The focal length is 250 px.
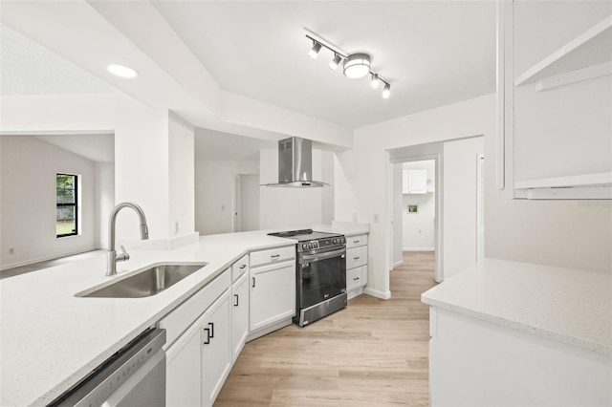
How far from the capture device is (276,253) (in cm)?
244

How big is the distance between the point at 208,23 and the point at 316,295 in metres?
2.54

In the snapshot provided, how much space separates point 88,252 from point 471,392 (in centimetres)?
832

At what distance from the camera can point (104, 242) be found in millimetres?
7008

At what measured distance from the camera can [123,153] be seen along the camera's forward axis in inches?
85.5

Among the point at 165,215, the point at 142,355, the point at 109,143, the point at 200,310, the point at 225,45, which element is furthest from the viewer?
the point at 109,143

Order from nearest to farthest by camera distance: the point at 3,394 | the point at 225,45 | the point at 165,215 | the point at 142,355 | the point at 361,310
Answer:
the point at 3,394
the point at 142,355
the point at 225,45
the point at 165,215
the point at 361,310

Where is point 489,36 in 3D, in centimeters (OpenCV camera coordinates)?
(117, -106, 159)

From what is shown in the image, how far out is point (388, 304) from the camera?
126 inches

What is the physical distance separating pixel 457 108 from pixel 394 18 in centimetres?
170

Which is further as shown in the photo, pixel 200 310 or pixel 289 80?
pixel 289 80

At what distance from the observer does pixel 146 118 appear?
216 centimetres

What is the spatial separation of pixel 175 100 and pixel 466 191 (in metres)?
4.11

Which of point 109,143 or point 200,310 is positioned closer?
point 200,310

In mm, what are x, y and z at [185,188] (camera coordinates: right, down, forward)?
(-1146, -142, 2393)

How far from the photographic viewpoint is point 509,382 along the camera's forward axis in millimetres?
913

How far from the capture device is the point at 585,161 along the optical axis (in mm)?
708

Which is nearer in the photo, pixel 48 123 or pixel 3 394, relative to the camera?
pixel 3 394

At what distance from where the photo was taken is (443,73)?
81.6 inches

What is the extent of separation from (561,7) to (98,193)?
29.2ft

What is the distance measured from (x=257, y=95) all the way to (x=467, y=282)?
2308 mm

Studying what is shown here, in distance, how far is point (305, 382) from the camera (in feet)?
5.93

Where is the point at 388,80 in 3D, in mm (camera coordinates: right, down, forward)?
(733, -1089, 2221)
